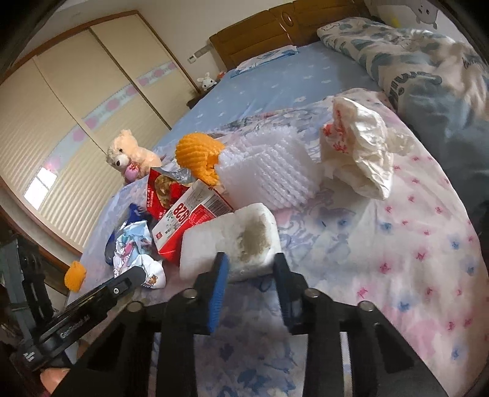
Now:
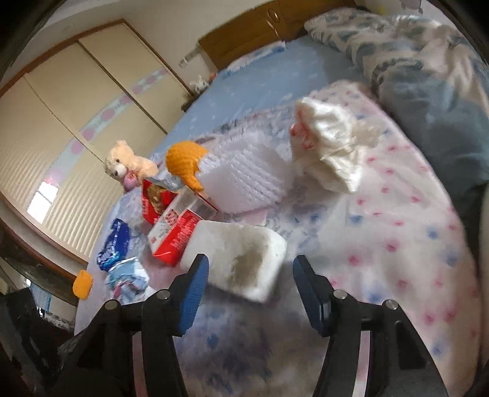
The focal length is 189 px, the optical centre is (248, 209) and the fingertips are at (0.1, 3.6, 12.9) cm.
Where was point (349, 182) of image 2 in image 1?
[384, 188]
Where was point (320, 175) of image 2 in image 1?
[351, 179]
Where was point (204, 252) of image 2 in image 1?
[221, 250]
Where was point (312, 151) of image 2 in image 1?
[345, 154]
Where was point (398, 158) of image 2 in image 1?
[421, 168]
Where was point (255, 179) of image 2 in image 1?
[284, 176]
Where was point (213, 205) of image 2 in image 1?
[228, 202]
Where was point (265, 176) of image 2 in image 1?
[294, 174]
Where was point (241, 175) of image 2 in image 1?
[270, 171]
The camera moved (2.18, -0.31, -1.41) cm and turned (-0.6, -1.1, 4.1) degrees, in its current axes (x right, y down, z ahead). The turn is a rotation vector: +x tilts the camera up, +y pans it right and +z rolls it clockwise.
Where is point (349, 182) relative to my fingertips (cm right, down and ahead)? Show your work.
Match in image 1: (384, 188)
Lens distortion: too large to triangulate
Depth by eye ≈ 11.4 cm
Right of the camera ≈ 6.8 cm
Down from the camera ≈ -1.8 cm
From the fingertips = (right, down, depth) - fingertips = (6.8, -1.8, 11.4) - (0.1, 3.6, 12.9) = (6.7, -5.4, -1.5) cm
Between the fingers? no
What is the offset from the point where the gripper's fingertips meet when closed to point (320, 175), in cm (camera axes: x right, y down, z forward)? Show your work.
Match in image 1: (351, 179)
Lens distortion: too large to triangulate
Depth by eye ≈ 13.3 cm
Right of the camera ≈ 5.4 cm
Down from the camera ≈ -2.6 cm
From the fingertips = (right, down, depth) - fingertips = (5.4, -2.6, 13.3) - (0.1, 3.6, 12.9) = (5.3, -6.2, 0.4) cm
Between the fingers? no
